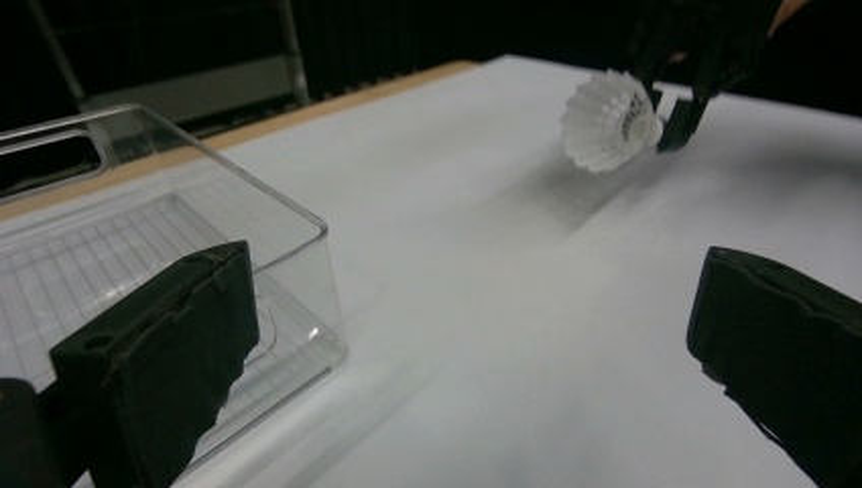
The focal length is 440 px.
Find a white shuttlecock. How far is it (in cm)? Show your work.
Location: (612, 123)
Endpoints: (585, 84), (626, 159)
Span in pixels = √((626 - 585)² + (159 - 84)²) = 85 px
True span ≈ 5.7 cm
Depth = focal length × true span / span in pixels = 440 × 5.7 / 85 = 29.5 cm
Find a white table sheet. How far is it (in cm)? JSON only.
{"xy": [519, 381], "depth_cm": 21.5}
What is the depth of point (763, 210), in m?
0.34
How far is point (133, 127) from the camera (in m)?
0.33
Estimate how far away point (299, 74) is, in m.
1.96
